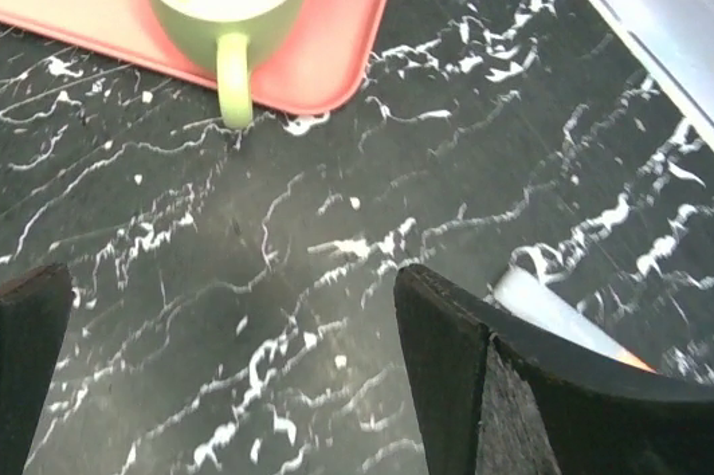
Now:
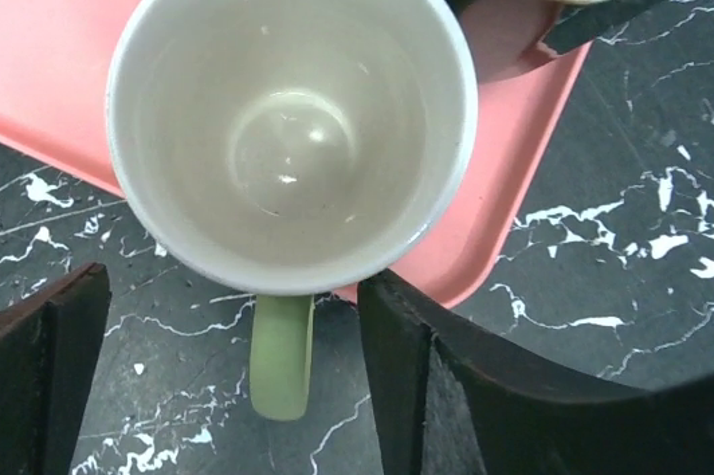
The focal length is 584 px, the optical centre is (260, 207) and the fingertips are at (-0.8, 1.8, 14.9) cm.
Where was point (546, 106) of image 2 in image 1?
out of view
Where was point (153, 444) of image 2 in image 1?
[153, 229]
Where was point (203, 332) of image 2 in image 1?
[180, 148]
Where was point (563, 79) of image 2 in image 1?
out of view
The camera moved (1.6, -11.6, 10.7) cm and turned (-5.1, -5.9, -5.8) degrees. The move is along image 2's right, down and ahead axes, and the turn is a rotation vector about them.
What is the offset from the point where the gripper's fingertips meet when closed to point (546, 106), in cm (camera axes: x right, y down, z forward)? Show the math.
Same point in image 1: out of view, so can't triangulate
Depth: about 21.4 cm
Right of the camera = (x - centre x) * depth / focal length = (546 - 260) * 21.4 / 584 = 10.5 cm
Down from the camera = (y - centre y) * depth / focal length = (106 - 207) * 21.4 / 584 = -3.7 cm
Offset = (right, down, depth) - fingertips = (10.5, -3.7, 21.4) - (-0.8, 1.8, 14.9) = (11.3, -5.5, 6.5) cm
Would closing now pinch that exact spot? no
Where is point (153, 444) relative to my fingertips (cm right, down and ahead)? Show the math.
Same point in image 1: (153, 229)
Lens distortion: small
Corrected for the turn = (153, 229) rotated by (5.1, 5.9, 5.8) degrees = (215, 169)
Parallax in y = 169 - 444 = -275 px
Pixels from centre = 169 - 207 = -38 px
Depth = (focal length * move down - pixels from centre * move ahead) / parallax = (584 * (-11.6) - (-38) * 10.7) / (-275) = (-6774.4 - (-406.6)) / (-275) = -6367.8 / (-275) = 23.2 cm
Right of the camera = (x - centre x) * depth / focal length = (153 - 260) * 23.2 / 584 = -4.3 cm
Down from the camera = (y - centre y) * depth / focal length = (444 - 207) * 23.2 / 584 = 9.4 cm
Offset = (right, down, depth) - fingertips = (-4.3, 9.4, 23.2) - (-0.8, 1.8, 14.9) = (-3.5, 7.6, 8.3) cm
Would closing now pinch that exact spot? no
